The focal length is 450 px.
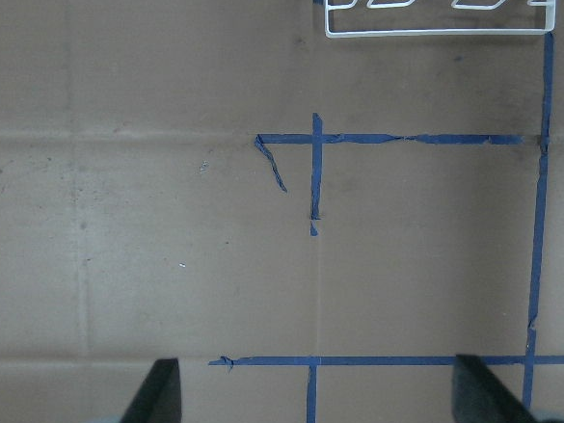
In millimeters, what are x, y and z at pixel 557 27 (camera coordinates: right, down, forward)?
(282, -188, 454)

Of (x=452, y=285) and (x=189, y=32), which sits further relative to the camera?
(x=452, y=285)

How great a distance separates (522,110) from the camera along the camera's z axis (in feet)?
1.522

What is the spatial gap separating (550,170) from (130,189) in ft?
1.445

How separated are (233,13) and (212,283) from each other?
0.280 metres

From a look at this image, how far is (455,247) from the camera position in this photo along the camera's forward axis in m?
0.479

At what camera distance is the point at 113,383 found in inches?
19.36

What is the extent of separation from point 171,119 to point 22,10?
0.599ft

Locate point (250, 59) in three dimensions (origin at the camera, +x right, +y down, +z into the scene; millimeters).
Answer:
(-32, -155, 453)

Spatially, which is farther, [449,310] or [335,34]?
[449,310]

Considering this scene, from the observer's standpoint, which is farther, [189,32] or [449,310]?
[449,310]

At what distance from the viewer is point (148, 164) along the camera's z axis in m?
0.464

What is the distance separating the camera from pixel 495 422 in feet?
0.384

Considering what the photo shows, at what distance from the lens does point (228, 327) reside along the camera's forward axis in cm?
48.6

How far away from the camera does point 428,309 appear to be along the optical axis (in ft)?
1.597

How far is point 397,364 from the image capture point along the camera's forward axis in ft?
1.619

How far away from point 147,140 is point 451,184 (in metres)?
0.321

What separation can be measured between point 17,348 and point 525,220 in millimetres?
563

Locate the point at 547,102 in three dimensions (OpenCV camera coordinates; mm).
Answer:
(275, -113, 463)

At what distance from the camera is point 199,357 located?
0.489 metres

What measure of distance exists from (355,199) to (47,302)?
0.346m
